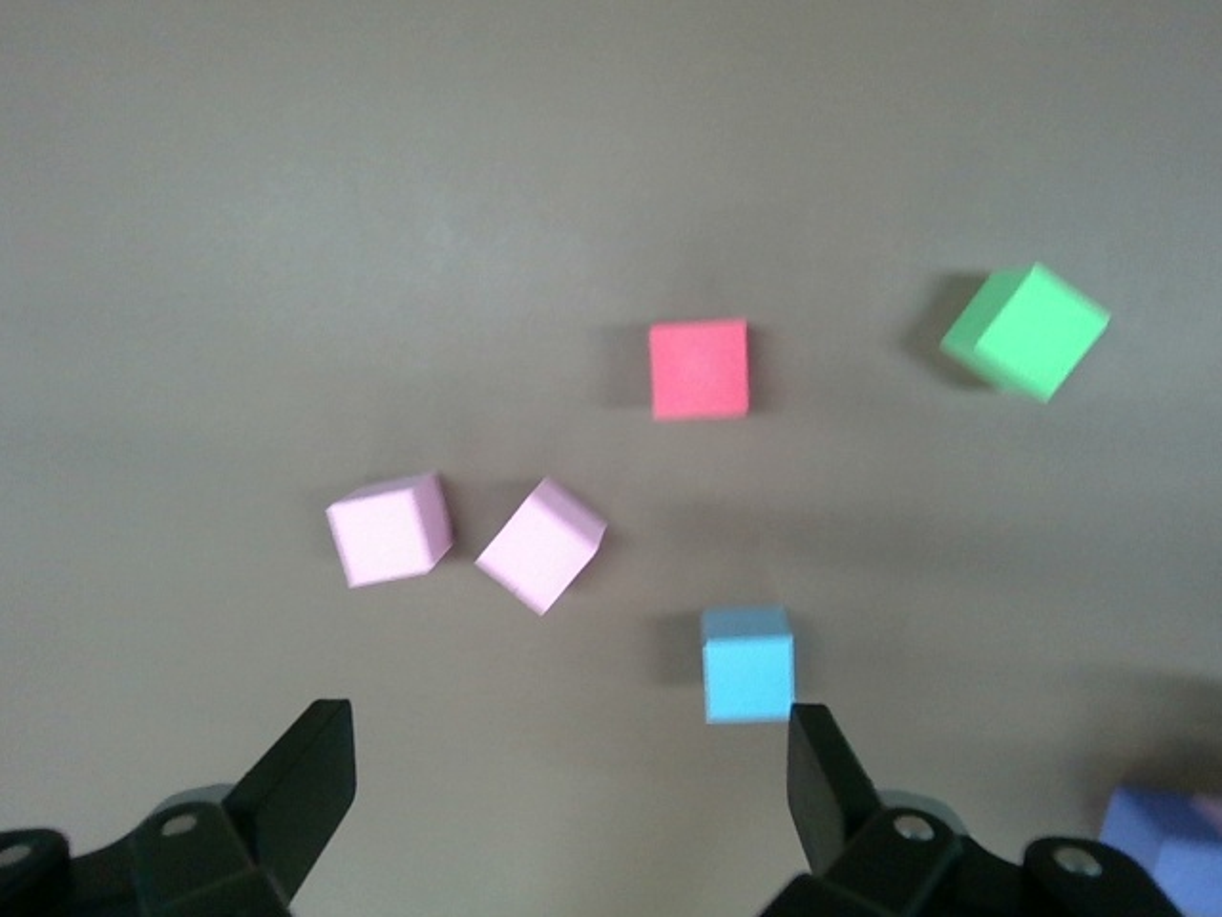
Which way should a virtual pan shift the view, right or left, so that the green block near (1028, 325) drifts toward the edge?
left
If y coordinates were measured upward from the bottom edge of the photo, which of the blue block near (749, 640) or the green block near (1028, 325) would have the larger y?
the green block
